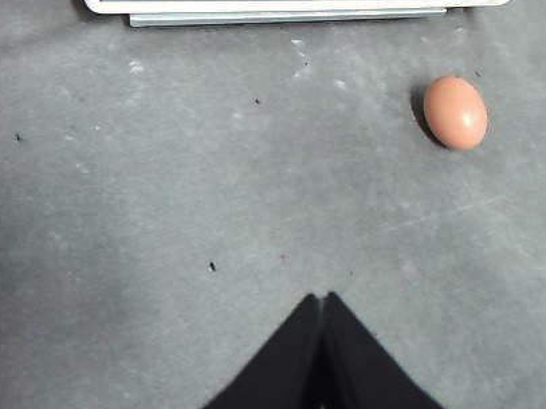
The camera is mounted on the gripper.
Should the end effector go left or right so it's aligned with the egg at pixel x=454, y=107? Right.
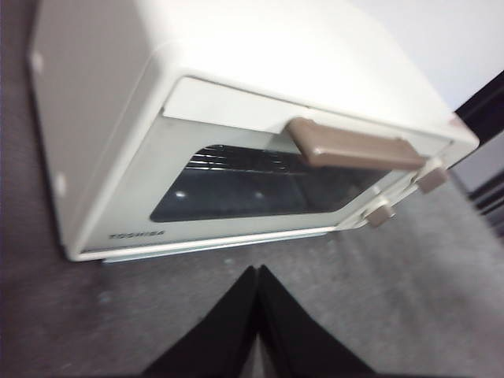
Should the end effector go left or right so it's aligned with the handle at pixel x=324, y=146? Right.
